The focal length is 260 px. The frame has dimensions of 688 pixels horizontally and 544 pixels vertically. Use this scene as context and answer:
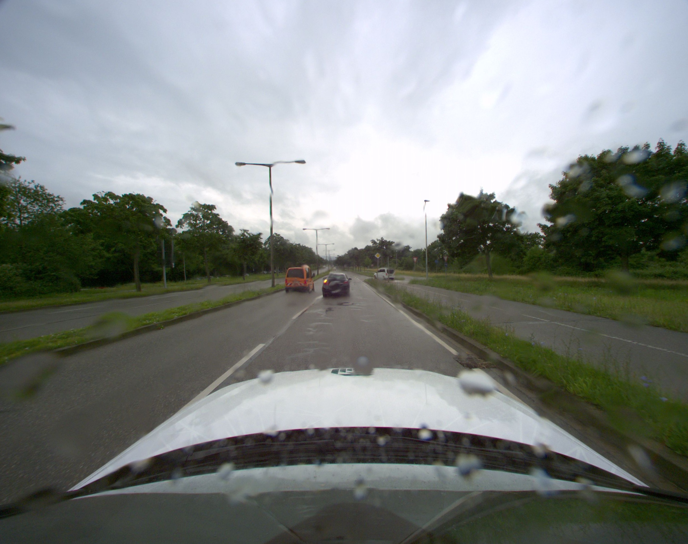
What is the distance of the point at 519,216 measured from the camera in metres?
30.4

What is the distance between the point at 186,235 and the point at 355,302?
91.7 feet

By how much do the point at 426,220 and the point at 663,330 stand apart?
2262 cm

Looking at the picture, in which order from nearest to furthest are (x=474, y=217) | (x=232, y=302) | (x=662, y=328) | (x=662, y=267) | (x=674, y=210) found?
(x=662, y=328) < (x=232, y=302) < (x=674, y=210) < (x=474, y=217) < (x=662, y=267)

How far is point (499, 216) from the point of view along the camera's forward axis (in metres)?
29.3

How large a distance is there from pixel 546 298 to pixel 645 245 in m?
26.9

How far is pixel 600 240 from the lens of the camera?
23491mm

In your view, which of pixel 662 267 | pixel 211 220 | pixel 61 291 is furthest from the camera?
pixel 662 267

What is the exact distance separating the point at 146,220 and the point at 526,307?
86.0 feet

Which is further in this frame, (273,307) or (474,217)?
(474,217)

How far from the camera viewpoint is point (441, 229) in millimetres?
32089

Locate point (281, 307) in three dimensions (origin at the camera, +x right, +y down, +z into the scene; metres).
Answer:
(-2.90, 1.56, 11.12)

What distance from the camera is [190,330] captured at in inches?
273

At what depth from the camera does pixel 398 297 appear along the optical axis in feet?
42.4

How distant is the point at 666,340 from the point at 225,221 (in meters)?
38.7

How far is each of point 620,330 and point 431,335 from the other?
378cm

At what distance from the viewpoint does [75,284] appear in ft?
76.2

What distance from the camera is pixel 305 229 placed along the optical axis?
53685 mm

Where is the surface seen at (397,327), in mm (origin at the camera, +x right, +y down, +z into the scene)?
(1327, 1515, 6986)

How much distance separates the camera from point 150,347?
17.4 ft

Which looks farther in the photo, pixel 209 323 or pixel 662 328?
pixel 209 323

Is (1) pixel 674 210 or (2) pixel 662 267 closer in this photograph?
(1) pixel 674 210

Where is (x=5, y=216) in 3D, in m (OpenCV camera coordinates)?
(-19.23, -3.00, 14.40)
